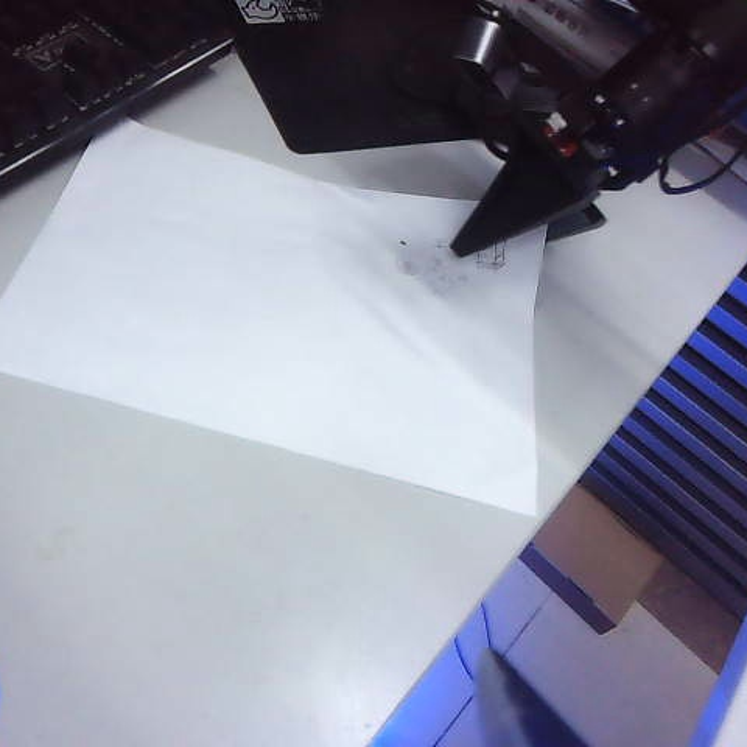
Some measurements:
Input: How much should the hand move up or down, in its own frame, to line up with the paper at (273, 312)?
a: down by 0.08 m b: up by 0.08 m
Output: a
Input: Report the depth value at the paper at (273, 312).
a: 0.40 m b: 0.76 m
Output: a
